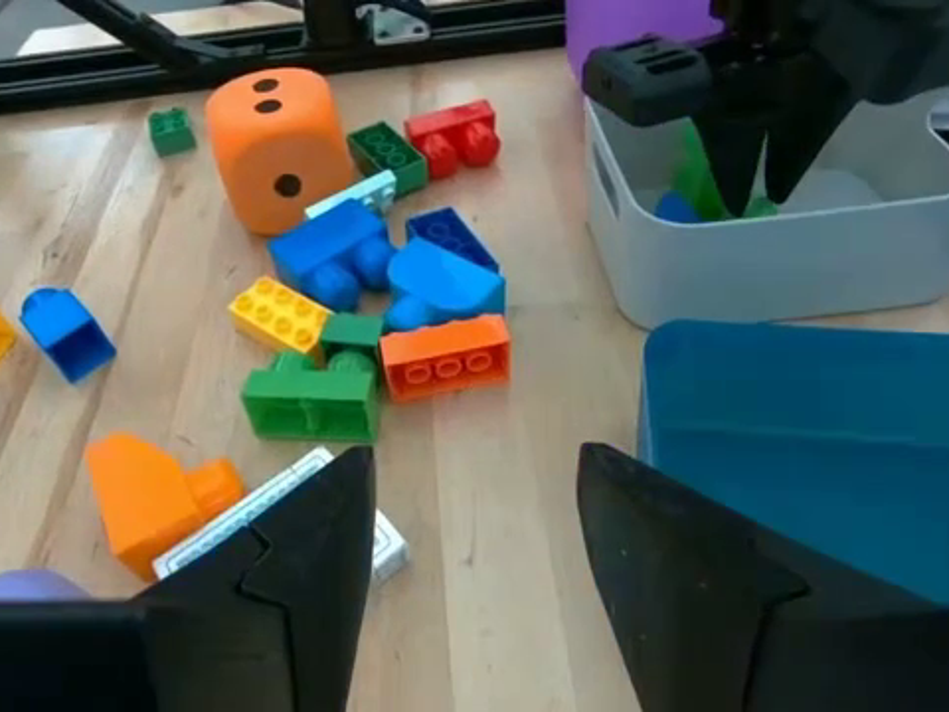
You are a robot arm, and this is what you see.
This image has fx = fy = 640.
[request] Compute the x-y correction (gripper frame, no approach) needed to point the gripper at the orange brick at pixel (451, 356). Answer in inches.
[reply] Right 0.3 in and down 2.2 in.
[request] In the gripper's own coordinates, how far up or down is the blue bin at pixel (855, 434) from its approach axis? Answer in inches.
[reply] Down 3.1 in.
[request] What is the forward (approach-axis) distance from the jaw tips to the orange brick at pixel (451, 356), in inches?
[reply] 8.1 in.
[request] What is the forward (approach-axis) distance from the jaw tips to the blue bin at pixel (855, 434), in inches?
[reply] 6.5 in.
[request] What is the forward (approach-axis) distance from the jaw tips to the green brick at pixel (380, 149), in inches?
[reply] 14.9 in.
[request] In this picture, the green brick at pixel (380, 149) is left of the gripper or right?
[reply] Left.
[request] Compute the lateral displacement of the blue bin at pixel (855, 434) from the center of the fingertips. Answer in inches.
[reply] Right 7.6 in.
